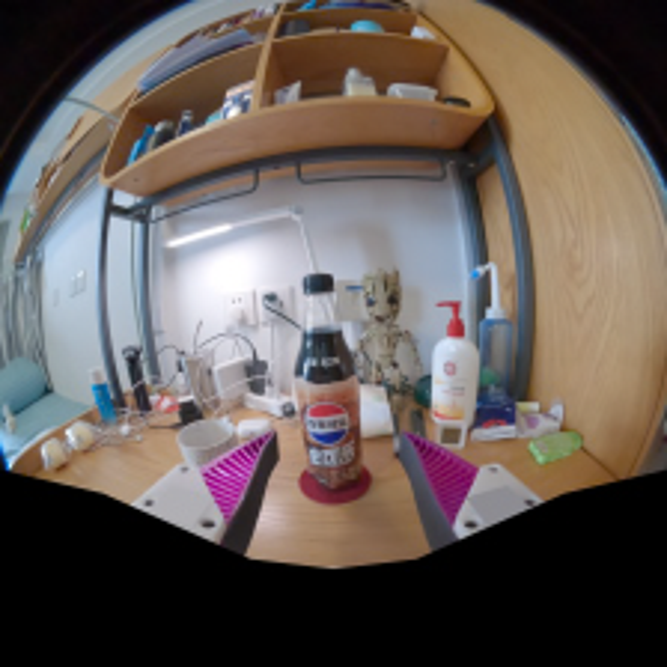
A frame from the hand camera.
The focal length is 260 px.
Suppose wrapping paper unrolled sideways across the frame reached the cola-labelled bottle at 326,379 first and the white cup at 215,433 second. Which edge, left or right, did it start at?
=> right
From the camera's angle, does the cola-labelled bottle at 326,379 head right if it's pushed at the white cup?
=> no
